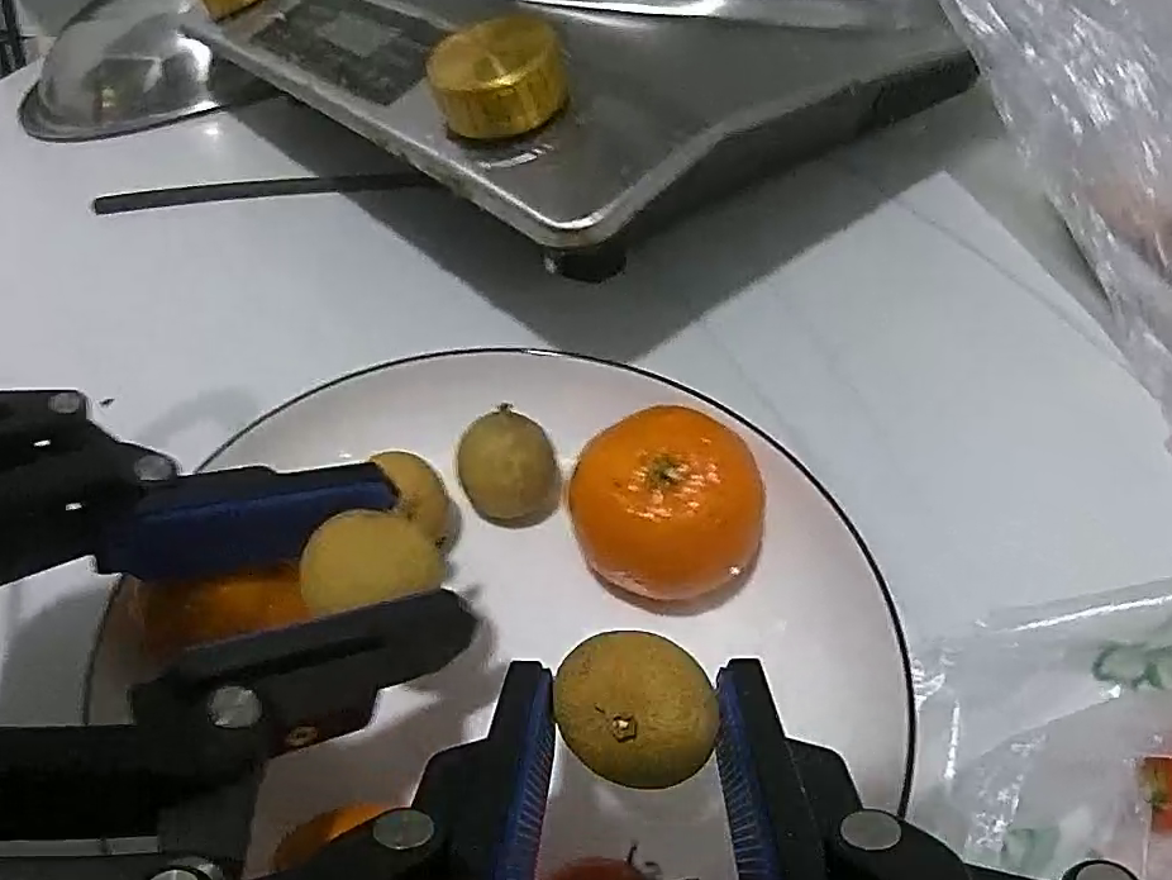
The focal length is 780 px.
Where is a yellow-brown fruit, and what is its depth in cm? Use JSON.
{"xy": [637, 712], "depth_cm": 10.8}
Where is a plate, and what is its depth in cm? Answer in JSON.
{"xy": [846, 537], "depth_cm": 17.1}
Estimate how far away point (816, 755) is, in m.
0.094
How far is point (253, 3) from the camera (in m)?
0.287
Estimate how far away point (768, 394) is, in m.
0.244
